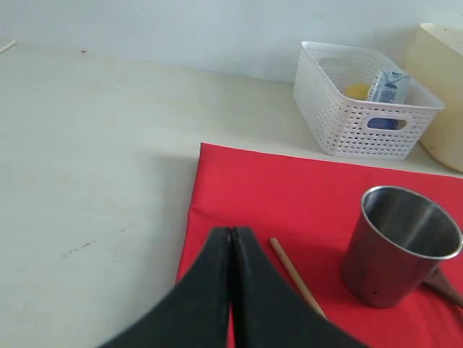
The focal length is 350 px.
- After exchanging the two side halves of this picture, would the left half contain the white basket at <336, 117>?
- yes
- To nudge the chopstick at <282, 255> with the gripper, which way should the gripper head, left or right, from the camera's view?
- right
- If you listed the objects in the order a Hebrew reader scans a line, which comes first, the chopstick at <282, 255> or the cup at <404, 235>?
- the cup
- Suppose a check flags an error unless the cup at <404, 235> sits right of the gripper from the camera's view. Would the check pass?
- yes
